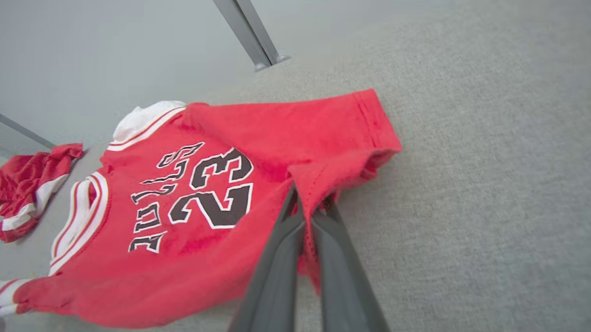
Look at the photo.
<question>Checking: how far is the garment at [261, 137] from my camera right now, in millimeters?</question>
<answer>237</answer>
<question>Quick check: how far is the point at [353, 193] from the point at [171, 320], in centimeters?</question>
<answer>17.2</answer>
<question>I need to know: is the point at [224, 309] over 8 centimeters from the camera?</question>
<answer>Yes.</answer>
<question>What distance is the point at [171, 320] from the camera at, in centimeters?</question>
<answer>18.4</answer>
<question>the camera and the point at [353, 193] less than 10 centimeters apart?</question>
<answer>No.</answer>
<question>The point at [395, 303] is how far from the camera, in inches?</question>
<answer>5.5</answer>
